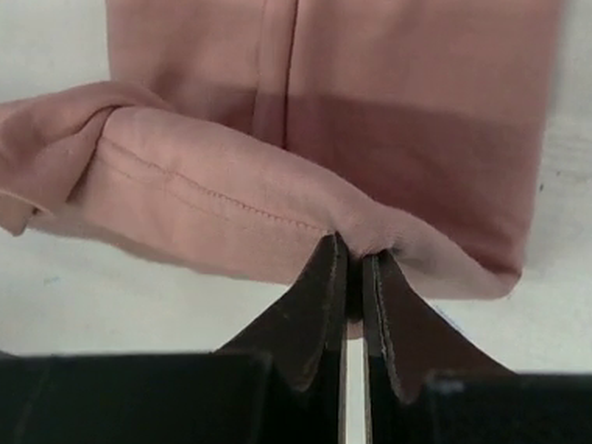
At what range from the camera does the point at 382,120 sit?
231 mm

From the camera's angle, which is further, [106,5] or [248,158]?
[106,5]

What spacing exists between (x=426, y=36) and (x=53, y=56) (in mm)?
198

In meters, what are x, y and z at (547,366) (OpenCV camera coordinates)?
(0.107, 0.062, 0.254)

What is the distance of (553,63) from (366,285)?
0.13 metres

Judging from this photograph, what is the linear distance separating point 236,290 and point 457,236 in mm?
132

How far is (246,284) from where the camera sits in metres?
0.32

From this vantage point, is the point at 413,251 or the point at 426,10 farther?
the point at 426,10

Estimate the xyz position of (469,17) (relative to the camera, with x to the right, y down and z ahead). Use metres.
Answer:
(0.060, -0.070, 0.202)

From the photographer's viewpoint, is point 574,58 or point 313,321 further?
point 574,58

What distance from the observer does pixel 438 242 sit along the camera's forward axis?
166 mm

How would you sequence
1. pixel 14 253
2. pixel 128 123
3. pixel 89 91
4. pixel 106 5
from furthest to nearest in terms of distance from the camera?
1. pixel 14 253
2. pixel 106 5
3. pixel 89 91
4. pixel 128 123

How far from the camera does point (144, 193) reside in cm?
18.2

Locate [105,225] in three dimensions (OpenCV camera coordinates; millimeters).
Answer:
(-58, 1, 194)

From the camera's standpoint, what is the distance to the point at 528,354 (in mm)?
256

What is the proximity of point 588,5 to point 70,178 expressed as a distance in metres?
0.17

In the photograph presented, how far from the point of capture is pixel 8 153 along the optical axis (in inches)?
7.48

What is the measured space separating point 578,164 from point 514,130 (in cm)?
2.6

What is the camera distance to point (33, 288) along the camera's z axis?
0.41 metres

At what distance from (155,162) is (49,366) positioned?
0.15m

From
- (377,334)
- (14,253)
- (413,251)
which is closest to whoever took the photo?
(377,334)

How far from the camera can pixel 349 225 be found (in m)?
0.14

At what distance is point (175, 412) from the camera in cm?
3.4
